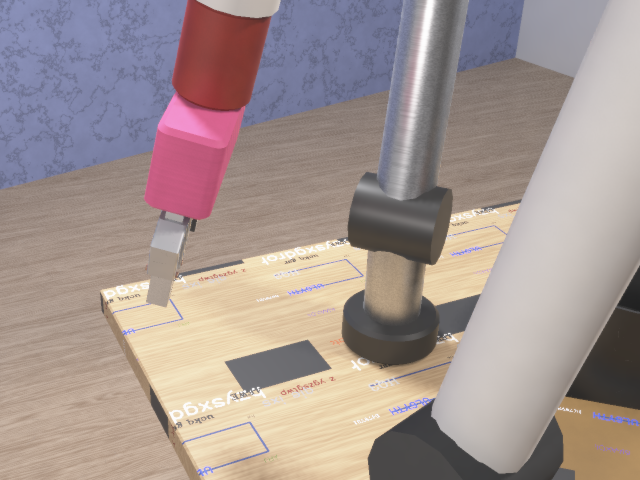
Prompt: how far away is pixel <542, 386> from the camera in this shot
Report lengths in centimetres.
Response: 44.1 centimetres.

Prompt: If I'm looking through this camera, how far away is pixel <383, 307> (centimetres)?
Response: 86.2 centimetres.

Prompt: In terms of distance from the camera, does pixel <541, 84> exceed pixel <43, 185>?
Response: Yes.

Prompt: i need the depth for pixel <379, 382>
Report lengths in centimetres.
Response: 84.7 centimetres.

